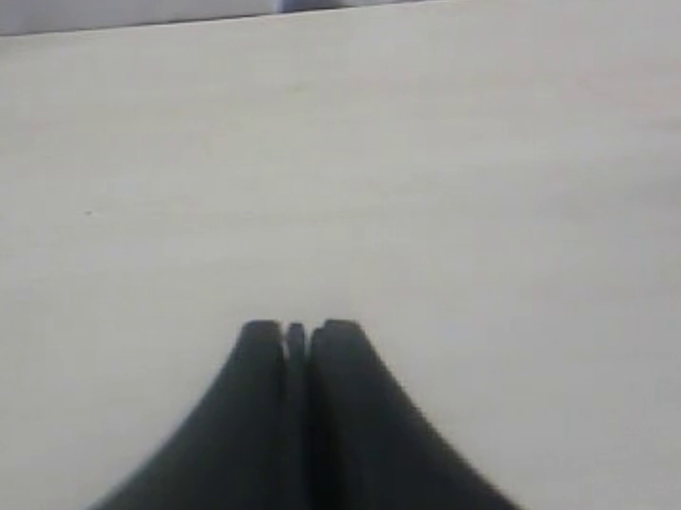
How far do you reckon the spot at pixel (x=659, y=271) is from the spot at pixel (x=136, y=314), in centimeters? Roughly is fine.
Best guess: 23 centimeters.

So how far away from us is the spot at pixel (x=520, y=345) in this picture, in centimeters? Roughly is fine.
About 39 centimeters from the camera.

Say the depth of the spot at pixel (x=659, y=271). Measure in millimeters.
419 millimeters or so.

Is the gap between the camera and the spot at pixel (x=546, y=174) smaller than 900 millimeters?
yes

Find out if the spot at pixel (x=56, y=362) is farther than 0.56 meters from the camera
no

